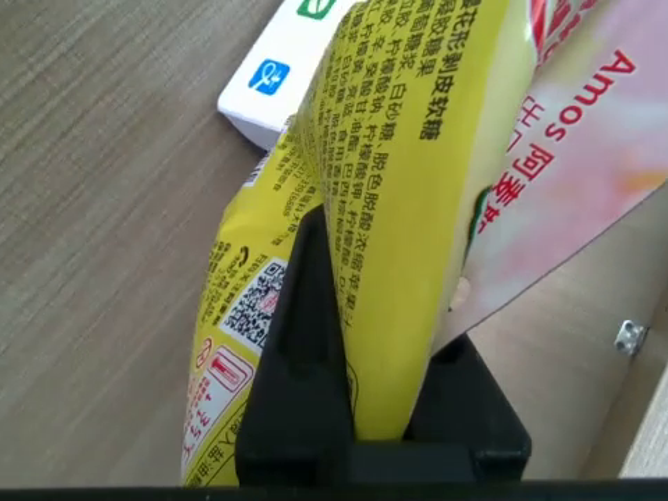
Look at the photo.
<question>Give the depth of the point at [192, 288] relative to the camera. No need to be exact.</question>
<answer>In this image, the depth of the point at [192, 288] is roughly 29 cm.</answer>
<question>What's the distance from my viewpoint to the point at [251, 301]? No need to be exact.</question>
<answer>The point at [251, 301] sits 12 cm from the camera.</answer>
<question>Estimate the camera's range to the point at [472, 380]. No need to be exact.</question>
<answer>In camera coordinates, the point at [472, 380] has a depth of 8 cm.</answer>
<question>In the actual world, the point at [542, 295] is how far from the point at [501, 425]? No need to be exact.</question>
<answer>The point at [501, 425] lies at a distance from the point at [542, 295] of about 43 cm.</answer>
